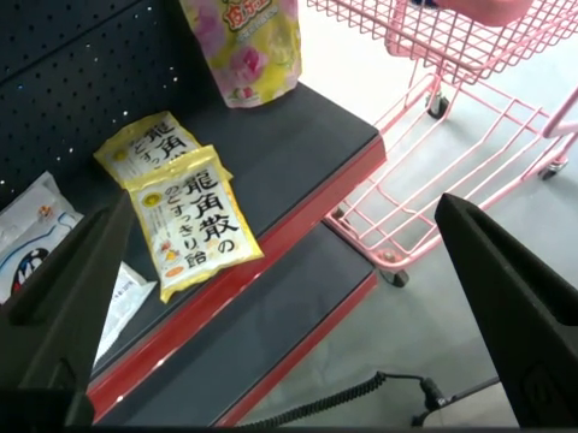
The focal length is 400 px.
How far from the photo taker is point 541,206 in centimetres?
106.2

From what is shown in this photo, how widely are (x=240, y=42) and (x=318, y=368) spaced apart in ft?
2.242

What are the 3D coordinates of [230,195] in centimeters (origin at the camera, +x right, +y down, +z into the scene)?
(-7.6, -2.7, 51.2)

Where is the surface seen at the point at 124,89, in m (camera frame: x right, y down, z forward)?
(-0.238, -0.184, 0.561)

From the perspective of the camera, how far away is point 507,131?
1.170 metres

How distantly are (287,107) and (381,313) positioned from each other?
55.5 cm

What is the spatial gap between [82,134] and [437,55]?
1.581ft

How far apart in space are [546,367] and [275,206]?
1.496 feet

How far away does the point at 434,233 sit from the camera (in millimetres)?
1014

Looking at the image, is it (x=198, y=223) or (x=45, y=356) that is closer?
(x=45, y=356)

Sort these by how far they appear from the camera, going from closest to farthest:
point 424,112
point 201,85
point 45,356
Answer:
point 45,356 < point 201,85 < point 424,112

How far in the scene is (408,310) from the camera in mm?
947

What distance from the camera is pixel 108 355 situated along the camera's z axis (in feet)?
1.414

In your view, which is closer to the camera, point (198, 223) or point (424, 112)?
point (198, 223)

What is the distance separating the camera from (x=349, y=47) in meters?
1.444

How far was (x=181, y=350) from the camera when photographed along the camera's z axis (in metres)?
0.811

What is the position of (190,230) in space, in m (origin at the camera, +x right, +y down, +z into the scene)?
(-0.122, 0.018, 0.485)

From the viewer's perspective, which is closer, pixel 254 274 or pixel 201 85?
pixel 254 274

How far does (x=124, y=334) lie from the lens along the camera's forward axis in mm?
441

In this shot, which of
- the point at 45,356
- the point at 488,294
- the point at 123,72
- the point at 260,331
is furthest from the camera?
the point at 260,331

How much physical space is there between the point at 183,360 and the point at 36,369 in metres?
0.806

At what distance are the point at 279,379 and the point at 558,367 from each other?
827mm

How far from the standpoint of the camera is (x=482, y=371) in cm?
88.2
